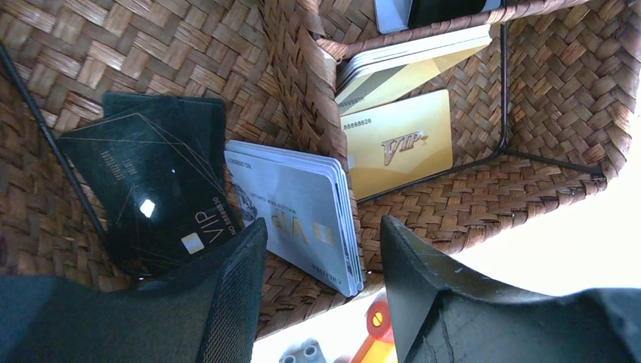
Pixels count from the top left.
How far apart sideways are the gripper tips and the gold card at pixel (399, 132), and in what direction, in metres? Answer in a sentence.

The off-center distance of the gold card at pixel (399, 132) from the gripper centerline is 0.047 m to the right.

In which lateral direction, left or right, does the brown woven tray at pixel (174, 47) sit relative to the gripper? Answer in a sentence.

Relative to the gripper, the brown woven tray at pixel (174, 47) is on the left.

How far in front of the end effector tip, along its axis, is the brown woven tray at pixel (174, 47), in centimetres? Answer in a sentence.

The axial distance from the jaws to the brown woven tray at pixel (174, 47) is 6.9 cm.

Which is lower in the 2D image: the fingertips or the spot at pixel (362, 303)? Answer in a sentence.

The spot at pixel (362, 303) is lower in the 2D image.

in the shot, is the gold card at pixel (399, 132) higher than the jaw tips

Yes.

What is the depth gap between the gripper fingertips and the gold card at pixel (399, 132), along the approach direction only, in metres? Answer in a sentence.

Along where the gripper points, the separation between its tips and the gold card at pixel (399, 132) is 0.077 m.

